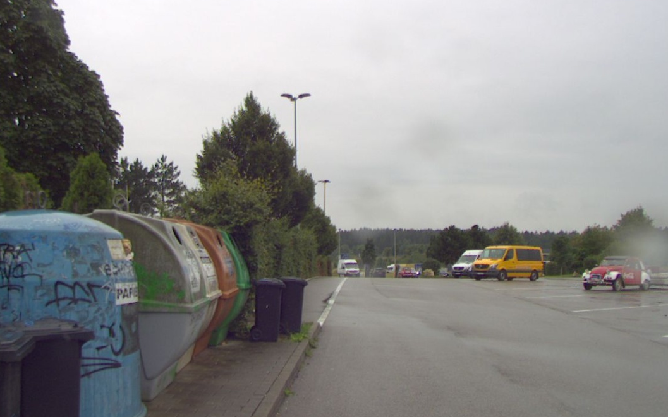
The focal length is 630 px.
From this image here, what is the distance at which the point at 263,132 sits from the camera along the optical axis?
2105cm

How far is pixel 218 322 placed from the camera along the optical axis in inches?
315

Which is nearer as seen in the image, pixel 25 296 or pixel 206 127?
pixel 25 296

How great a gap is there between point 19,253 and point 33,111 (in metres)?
10.4

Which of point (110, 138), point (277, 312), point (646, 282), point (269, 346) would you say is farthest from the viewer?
point (646, 282)

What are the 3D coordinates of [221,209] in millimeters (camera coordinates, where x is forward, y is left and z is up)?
(10016, 1832, -4)

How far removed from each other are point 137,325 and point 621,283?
2745 centimetres

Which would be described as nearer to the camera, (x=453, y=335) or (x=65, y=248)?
(x=65, y=248)

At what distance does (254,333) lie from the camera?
9.20 meters

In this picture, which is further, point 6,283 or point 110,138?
point 110,138

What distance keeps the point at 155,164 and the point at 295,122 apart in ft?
98.2

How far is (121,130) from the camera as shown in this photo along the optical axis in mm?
12901

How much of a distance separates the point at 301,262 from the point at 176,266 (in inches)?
968

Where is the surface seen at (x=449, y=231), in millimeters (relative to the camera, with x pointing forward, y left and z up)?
(65030, -11164, -2285)

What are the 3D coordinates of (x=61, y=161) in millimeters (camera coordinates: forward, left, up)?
(11238, 5109, 878)

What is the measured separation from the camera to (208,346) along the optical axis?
8321 millimetres

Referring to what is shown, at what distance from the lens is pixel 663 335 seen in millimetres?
12168

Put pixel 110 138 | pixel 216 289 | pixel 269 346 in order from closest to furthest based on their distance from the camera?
1. pixel 216 289
2. pixel 269 346
3. pixel 110 138

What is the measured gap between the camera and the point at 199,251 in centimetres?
669

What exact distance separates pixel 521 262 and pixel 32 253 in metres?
41.9

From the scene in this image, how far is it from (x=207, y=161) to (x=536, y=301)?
1100cm

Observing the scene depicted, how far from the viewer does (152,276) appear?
5.43 metres

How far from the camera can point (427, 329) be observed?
12.0 meters
